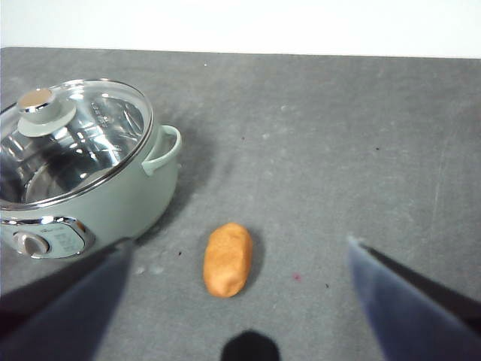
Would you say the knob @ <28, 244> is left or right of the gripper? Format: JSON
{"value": "left"}
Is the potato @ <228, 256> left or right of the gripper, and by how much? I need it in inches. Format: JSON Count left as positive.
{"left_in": 0.8}
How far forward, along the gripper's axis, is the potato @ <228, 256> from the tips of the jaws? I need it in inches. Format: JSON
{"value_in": 8.4}
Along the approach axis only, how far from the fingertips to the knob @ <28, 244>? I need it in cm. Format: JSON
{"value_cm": 21.7}
